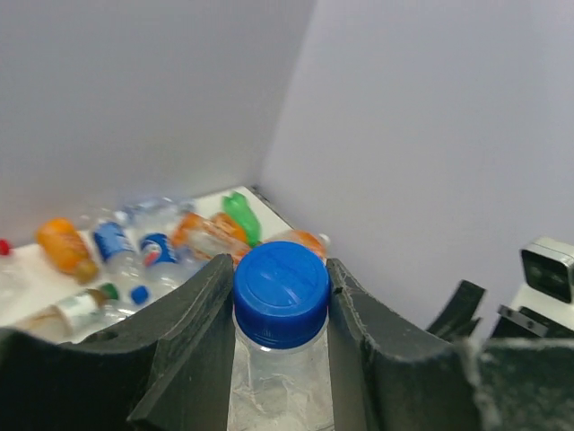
The spot at pixel (220, 107) has a depth from the camera of 32.8 inches.
From the viewpoint of this photo, the spot at pixel (316, 229) is 39.7 inches away.
The range from the camera to the blue cap at (282, 292) is 4.5 inches.
From the look of it, the spot at pixel (391, 61) is 30.2 inches from the camera.
